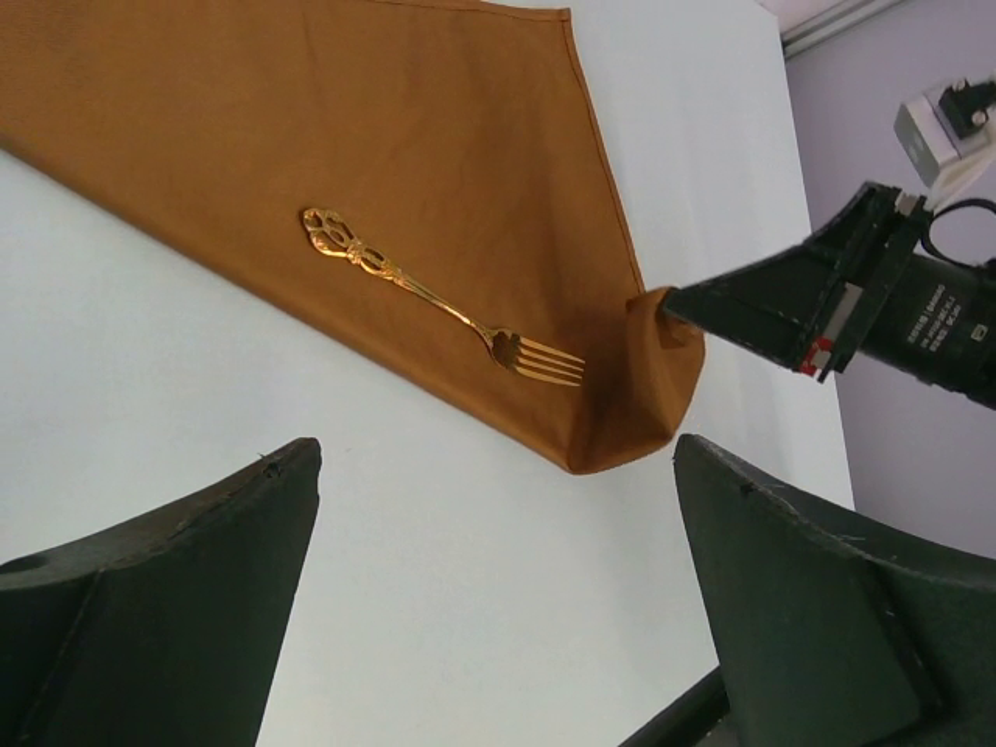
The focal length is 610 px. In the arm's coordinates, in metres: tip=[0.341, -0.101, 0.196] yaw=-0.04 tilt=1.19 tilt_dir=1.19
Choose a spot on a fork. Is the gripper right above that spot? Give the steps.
Fork: pixel (445, 304)
Going straight down, the gripper lands at: (250, 472)
Error right in the picture: about 0.110 m
Error up in the picture: about 0.105 m
Picture right, in the arm's axes = (cos(yaw), sin(yaw)) = (cos(-0.04), sin(-0.04)) = (0.999, -0.040)
Picture up, in the arm's axes = (-sin(yaw), cos(yaw)) = (0.040, 0.999)
Move = error right * picture right + error up * picture up = 0.110 * (0.999, -0.040) + 0.105 * (0.040, 0.999) = (0.114, 0.100) m
Target = tip + move = (0.341, -0.101) + (0.114, 0.100) = (0.455, -0.001) m
Distance to move = sqrt(0.114^2 + 0.100^2) = 0.152 m
Lined up (within 0.02 m)? 0.152 >= 0.02, so no
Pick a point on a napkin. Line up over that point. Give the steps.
Napkin: pixel (389, 140)
Going straight down, the gripper lands at: (250, 472)
Error right in the picture: about 0.066 m
Error up in the picture: about 0.200 m
Picture right, in the arm's axes = (cos(yaw), sin(yaw)) = (cos(-0.04), sin(-0.04)) = (0.999, -0.040)
Picture up, in the arm's axes = (-sin(yaw), cos(yaw)) = (0.040, 0.999)
Move = error right * picture right + error up * picture up = 0.066 * (0.999, -0.040) + 0.200 * (0.040, 0.999) = (0.074, 0.197) m
Target = tip + move = (0.341, -0.101) + (0.074, 0.197) = (0.415, 0.096) m
Distance to move = sqrt(0.074^2 + 0.197^2) = 0.210 m
Lined up before the move (within 0.02 m)? 0.210 >= 0.02, so no
